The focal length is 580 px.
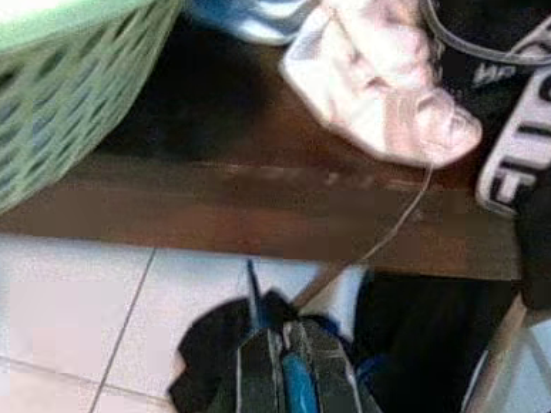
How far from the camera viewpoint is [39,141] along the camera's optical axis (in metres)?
0.16

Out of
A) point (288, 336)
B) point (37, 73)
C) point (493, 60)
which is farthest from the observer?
point (493, 60)

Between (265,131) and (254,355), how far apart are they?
6.04 inches

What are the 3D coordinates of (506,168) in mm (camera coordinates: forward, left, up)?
(220, -84, 13)

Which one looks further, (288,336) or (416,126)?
(416,126)

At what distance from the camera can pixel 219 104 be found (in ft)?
0.79

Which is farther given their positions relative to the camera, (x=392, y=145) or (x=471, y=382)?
(x=471, y=382)

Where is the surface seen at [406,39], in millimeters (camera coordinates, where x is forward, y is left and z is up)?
(236, -51, 65)

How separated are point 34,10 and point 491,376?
773 mm

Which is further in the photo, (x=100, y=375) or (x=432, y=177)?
(x=100, y=375)

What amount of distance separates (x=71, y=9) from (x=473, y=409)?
0.77m

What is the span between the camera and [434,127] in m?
0.23

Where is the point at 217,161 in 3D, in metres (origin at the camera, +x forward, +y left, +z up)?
(0.224, 0.023, 0.017)

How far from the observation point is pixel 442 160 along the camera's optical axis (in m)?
0.23

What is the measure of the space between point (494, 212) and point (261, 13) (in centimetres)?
12.8

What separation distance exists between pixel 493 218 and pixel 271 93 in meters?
0.10

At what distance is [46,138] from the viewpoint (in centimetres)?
16.0

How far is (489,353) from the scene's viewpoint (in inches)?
28.16

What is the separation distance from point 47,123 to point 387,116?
133 millimetres

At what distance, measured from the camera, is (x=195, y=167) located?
0.731ft

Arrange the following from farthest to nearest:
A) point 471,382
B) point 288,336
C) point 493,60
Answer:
point 471,382, point 493,60, point 288,336

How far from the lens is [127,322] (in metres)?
0.99

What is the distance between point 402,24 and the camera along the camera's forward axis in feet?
0.79
